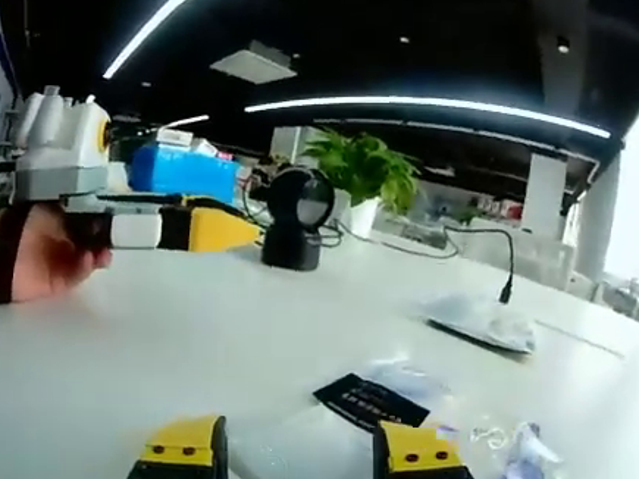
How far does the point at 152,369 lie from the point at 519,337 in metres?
0.326

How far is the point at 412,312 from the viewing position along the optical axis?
1.081 ft

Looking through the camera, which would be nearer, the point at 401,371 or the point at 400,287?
the point at 401,371

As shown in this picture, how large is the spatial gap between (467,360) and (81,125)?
1.119 ft

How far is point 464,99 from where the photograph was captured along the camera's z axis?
3.517 meters

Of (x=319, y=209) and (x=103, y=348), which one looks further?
(x=319, y=209)

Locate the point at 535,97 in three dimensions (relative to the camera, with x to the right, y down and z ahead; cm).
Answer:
(258.6, -179.7, 281.3)

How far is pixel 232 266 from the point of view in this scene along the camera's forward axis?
37.1 centimetres

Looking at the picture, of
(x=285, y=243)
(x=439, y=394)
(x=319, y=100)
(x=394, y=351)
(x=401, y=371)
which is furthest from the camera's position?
(x=319, y=100)

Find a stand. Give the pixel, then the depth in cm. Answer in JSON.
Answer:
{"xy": [298, 216], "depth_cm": 39.8}

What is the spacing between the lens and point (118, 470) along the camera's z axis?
72 millimetres

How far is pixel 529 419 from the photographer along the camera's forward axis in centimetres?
14.5

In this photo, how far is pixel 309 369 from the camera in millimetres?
182

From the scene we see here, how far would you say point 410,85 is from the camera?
3.758 meters

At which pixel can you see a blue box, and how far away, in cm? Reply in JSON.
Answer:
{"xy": [185, 175], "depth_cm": 61.3}

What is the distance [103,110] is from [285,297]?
238 mm

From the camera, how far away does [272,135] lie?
5641 mm

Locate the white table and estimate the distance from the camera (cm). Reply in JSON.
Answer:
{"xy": [105, 351], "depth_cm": 14.3}

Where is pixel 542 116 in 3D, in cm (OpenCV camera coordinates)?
(281.1, -164.7, 298.6)

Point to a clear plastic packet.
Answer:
(318, 457)

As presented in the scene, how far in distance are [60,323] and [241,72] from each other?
4668 mm

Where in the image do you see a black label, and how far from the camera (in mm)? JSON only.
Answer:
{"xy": [372, 403], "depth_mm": 152}

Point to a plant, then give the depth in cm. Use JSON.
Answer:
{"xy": [369, 175], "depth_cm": 85.5}
